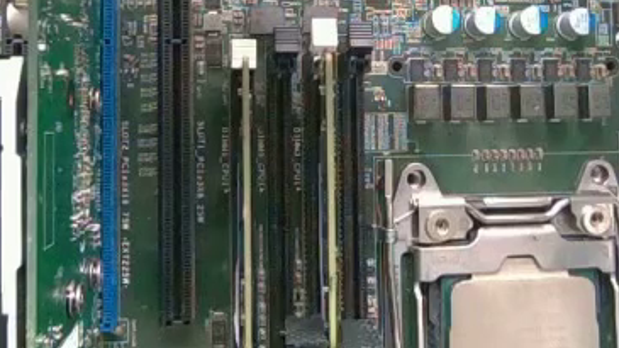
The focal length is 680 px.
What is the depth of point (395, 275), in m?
0.188
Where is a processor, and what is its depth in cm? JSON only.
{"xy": [526, 342], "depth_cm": 18.7}
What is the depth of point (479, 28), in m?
0.190
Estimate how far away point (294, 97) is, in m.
0.189
